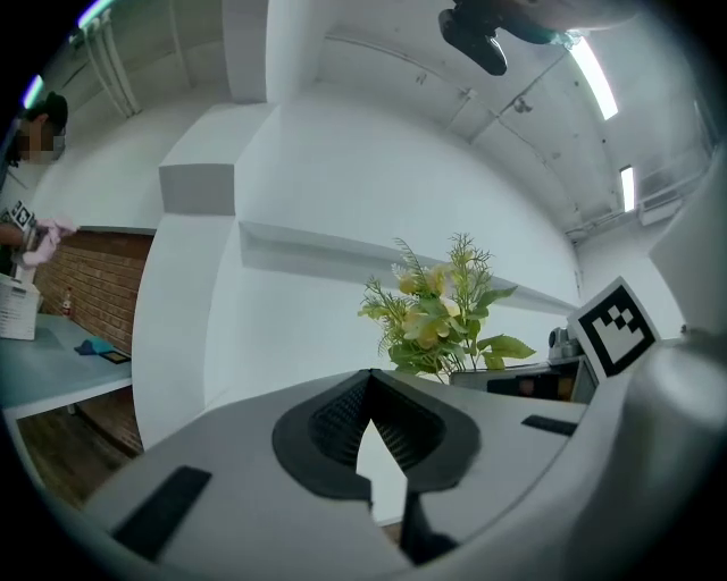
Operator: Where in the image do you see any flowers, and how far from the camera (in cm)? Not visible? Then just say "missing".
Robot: (436, 323), 18.2 cm
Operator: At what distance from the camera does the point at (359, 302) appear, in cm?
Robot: 90.8 cm
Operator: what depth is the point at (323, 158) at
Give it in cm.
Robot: 81.9 cm
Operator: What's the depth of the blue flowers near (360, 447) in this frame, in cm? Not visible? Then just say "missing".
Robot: missing
